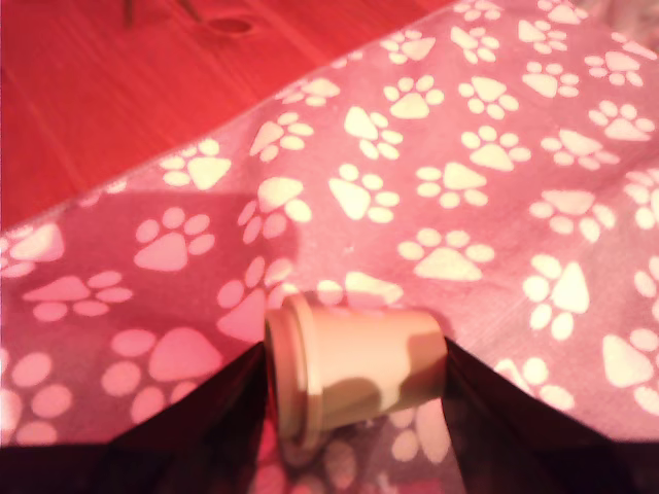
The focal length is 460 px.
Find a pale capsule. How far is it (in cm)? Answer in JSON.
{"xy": [355, 371], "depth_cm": 10.3}
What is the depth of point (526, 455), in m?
0.075
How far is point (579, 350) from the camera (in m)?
0.174
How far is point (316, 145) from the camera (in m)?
0.222
